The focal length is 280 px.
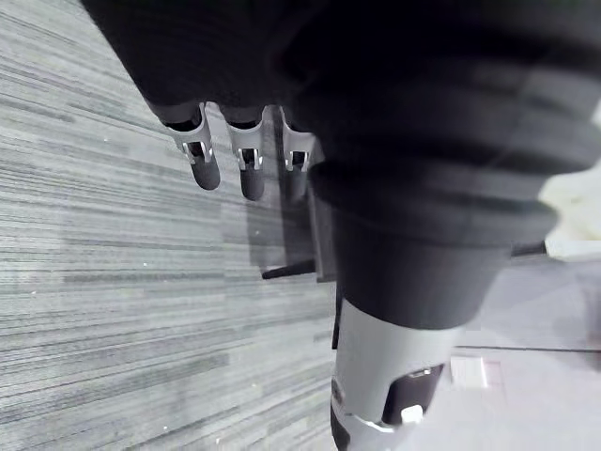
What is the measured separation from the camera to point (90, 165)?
0.569 meters

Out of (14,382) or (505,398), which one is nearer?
(14,382)

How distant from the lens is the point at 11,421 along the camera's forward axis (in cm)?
42.7

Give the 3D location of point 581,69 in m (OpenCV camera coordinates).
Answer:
(0.038, -0.023, 0.039)

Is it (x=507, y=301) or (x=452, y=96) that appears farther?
(x=507, y=301)

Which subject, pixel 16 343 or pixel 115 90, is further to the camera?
pixel 115 90

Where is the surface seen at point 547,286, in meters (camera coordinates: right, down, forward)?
(0.625, 0.131, 0.739)

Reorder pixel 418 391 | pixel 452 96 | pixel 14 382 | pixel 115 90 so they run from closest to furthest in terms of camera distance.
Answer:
pixel 452 96, pixel 418 391, pixel 14 382, pixel 115 90

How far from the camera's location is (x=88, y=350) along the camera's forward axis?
0.513m

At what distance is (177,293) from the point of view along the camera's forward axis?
64.1 centimetres

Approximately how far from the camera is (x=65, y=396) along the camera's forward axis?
479 mm

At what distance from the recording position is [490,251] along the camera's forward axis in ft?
0.168

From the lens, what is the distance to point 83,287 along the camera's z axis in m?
0.524

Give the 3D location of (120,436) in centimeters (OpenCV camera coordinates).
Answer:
(-34.2, 36.8, 52.3)

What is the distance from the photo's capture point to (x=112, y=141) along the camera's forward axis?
1.986 ft

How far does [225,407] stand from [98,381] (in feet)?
0.934

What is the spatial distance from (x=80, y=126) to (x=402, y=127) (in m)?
0.732

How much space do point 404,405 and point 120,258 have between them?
2.111 feet

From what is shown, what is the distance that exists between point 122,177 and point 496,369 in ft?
3.538

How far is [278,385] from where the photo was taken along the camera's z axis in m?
0.791

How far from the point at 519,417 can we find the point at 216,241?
3.081 ft

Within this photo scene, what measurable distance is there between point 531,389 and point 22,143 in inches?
49.80

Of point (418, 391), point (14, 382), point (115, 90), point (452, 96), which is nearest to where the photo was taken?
point (452, 96)
